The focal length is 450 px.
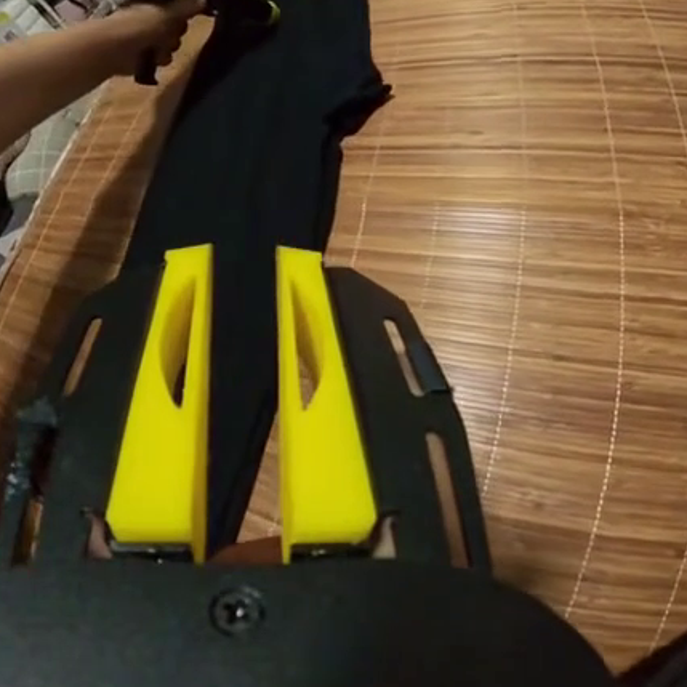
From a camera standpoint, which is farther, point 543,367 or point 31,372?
point 31,372

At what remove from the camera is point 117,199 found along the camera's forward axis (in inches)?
28.13

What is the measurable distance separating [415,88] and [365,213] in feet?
0.743

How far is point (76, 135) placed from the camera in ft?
2.756

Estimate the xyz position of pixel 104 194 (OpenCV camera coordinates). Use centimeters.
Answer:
(-44.7, -27.6, 73.1)

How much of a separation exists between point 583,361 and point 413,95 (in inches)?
17.11

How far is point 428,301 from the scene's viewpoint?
50.7cm

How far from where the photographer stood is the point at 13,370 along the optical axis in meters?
0.664

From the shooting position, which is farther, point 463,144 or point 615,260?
point 463,144

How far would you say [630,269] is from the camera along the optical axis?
444 mm

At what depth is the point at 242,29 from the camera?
2.483 feet

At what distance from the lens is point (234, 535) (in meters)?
0.480

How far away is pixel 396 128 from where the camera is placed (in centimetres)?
59.0

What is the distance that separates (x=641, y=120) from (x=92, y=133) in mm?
1039

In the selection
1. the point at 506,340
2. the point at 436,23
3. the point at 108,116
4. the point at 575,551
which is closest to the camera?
the point at 575,551

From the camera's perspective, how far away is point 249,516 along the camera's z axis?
1.633ft

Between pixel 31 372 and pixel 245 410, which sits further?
pixel 31 372

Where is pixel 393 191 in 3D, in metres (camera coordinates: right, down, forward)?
(0.069, -0.194, 0.562)

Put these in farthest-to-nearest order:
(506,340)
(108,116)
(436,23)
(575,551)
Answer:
(108,116), (436,23), (506,340), (575,551)

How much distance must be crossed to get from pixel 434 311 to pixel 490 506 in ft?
0.701

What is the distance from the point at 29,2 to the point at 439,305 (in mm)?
4125

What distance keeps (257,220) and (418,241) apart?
23.1 centimetres

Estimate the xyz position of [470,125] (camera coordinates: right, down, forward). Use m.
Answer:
(0.181, -0.284, 0.555)
